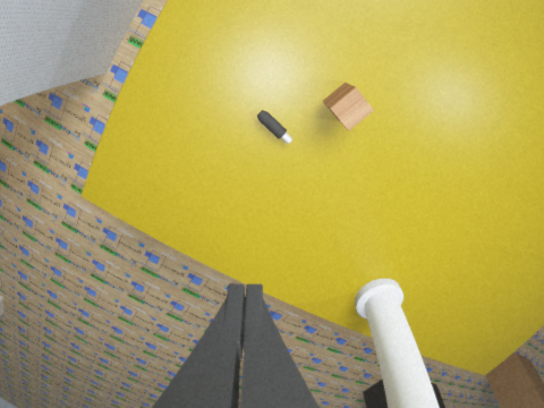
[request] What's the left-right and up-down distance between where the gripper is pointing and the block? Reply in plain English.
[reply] Pointing the fingers straight at the block calls for a shift of 10.1cm to the right and 3.0cm up.
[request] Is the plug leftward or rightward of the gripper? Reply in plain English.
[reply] The plug lies to the gripper's right.
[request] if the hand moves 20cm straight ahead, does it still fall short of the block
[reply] Yes.
